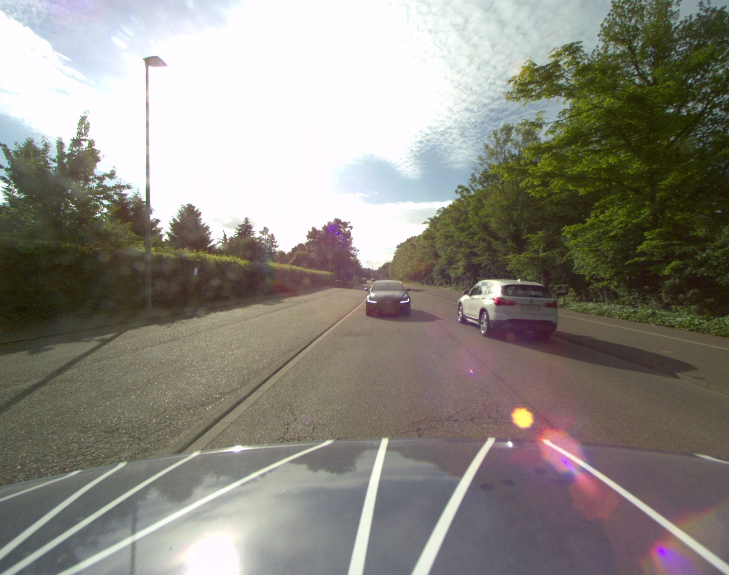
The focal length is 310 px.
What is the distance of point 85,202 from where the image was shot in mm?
12112

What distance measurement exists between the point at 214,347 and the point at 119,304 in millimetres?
6073

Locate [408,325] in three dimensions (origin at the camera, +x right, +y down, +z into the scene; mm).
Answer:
(1630, 1361, 11324)

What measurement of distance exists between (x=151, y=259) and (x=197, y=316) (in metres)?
2.71

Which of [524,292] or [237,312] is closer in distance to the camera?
[524,292]

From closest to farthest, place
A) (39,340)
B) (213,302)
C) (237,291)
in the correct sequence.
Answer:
1. (39,340)
2. (213,302)
3. (237,291)

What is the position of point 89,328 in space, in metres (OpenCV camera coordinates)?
(-7.20, 1.08, 8.83)

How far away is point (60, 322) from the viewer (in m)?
9.15

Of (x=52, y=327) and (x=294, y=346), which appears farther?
(x=52, y=327)

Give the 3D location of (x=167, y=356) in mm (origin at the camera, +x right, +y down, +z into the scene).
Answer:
(-3854, 1355, 6530)

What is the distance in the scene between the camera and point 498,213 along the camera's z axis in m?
22.7

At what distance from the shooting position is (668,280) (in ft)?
33.3

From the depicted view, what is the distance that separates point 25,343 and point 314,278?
31631 mm

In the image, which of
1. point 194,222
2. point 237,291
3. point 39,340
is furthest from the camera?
point 194,222

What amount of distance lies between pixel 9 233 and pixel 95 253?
2759 millimetres

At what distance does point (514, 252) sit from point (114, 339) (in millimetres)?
23303

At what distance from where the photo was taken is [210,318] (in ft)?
38.9

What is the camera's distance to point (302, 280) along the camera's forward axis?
33.0 meters

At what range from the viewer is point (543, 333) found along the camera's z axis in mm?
6284

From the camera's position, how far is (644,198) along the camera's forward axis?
11048 millimetres

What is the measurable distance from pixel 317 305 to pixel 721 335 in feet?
52.0

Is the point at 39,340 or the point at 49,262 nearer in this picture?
the point at 39,340

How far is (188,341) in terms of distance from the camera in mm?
7931
